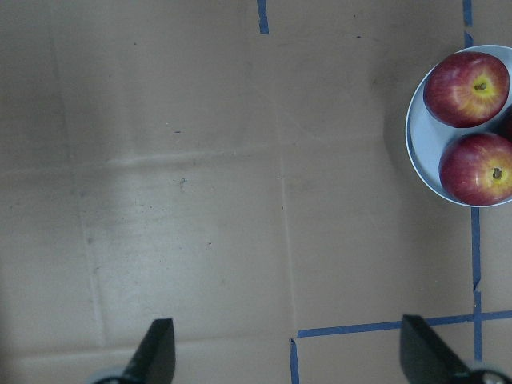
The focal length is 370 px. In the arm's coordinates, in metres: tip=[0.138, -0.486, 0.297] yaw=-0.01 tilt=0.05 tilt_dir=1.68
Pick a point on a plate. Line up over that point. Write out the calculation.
Plate: at (427, 136)
Going straight down, the gripper lands at: (271, 227)
Gap right in the image ≈ 0.186 m
Gap up in the image ≈ 0.106 m
Image right, in the arm's axes = (cos(yaw), sin(yaw)) = (cos(-0.01), sin(-0.01)) = (1.000, -0.010)
Image up, in the arm's axes = (-sin(yaw), cos(yaw)) = (0.010, 1.000)
Move = gap right * image right + gap up * image up = 0.186 * (1.000, -0.010) + 0.106 * (0.010, 1.000) = (0.187, 0.104) m
Goal = tip + move = (0.138, -0.486) + (0.187, 0.104) = (0.325, -0.382) m
Distance to move = sqrt(0.187^2 + 0.104^2) = 0.214 m
Lined up to begin with (within 0.02 m)? 0.214 >= 0.02, so no
